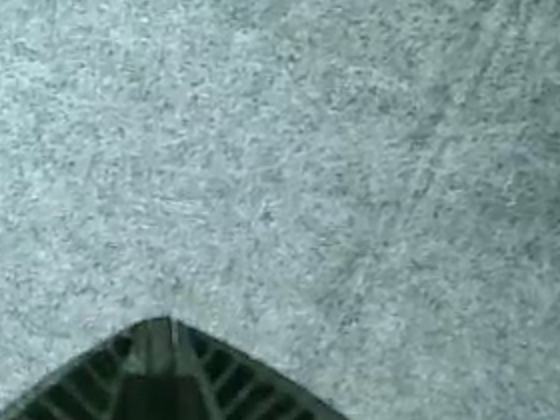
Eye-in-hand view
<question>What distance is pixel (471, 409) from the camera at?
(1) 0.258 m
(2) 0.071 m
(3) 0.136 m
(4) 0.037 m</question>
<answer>(1) 0.258 m</answer>
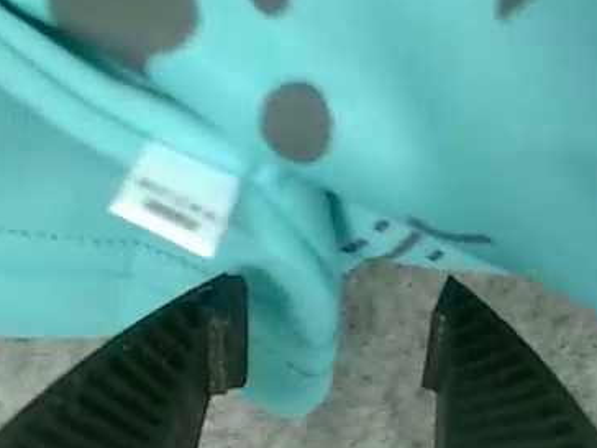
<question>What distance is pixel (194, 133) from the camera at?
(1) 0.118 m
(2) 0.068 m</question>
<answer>(1) 0.118 m</answer>
